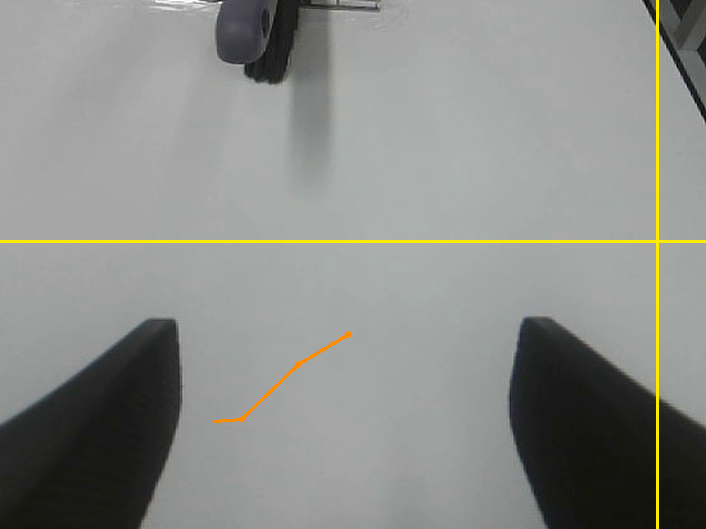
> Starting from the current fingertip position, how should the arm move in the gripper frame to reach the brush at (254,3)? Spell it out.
Forty-six millimetres left, forty-six millimetres up and two hundred seventy-six millimetres forward.
